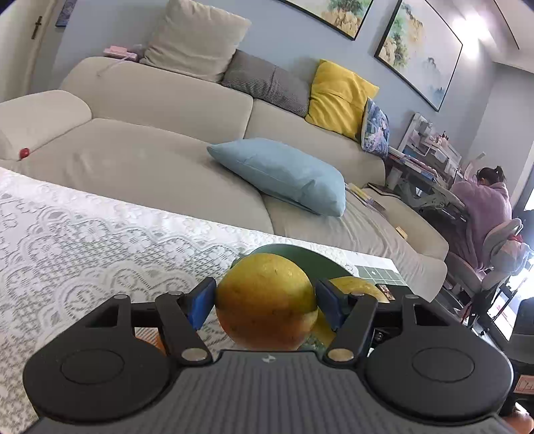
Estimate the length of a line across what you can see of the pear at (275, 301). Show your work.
Actual size ≈ 5.6 cm
Edges: (215, 300), (316, 302)
Size in the image = √((316 - 215)² + (302 - 300)²) = 101 px
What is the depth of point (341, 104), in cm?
128.0
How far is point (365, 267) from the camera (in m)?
0.61
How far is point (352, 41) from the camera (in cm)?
119.7
